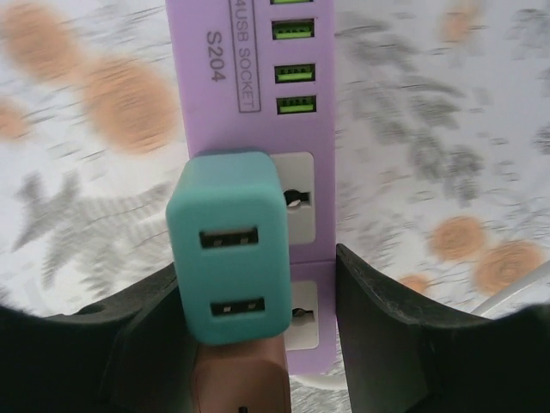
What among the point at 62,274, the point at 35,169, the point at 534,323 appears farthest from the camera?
the point at 62,274

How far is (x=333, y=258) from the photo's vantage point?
0.121 metres

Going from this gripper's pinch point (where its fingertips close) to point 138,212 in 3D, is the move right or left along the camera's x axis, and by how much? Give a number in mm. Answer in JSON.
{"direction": "left", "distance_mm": 68}

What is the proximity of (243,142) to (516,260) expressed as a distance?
0.577ft

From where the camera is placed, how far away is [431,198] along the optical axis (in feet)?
0.559

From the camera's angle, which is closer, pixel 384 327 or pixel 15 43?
pixel 384 327

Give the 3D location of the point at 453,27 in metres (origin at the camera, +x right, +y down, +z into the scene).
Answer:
(0.071, -0.072, 0.135)

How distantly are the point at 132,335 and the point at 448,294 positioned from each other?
18.9 centimetres

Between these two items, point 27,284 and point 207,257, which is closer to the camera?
point 207,257

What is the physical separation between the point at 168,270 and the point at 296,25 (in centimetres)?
8.2

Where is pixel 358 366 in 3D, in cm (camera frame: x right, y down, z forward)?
(2.4, 4.7, 9.8)

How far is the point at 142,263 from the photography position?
7.33 inches

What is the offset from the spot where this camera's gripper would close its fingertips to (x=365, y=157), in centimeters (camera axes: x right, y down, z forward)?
(4.4, -4.2, 1.0)

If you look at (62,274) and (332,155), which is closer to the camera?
(332,155)

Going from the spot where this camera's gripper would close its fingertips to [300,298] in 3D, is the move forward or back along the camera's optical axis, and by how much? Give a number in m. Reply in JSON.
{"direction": "back", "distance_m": 0.023}

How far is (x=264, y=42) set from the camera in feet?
0.313

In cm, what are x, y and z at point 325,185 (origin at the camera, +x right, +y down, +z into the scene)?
(1.6, -0.6, 11.1)

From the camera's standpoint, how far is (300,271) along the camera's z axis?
0.122 meters

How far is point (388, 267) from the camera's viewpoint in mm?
190

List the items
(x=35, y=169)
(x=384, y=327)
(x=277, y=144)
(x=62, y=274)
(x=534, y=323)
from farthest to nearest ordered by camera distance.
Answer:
(x=62, y=274) > (x=35, y=169) > (x=277, y=144) > (x=384, y=327) > (x=534, y=323)

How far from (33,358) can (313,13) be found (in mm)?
98

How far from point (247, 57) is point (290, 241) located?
60mm

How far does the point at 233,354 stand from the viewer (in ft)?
0.310

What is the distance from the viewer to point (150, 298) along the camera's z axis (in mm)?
83

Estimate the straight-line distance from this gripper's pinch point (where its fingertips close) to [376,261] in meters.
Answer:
0.070

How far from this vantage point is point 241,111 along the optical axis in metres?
0.102
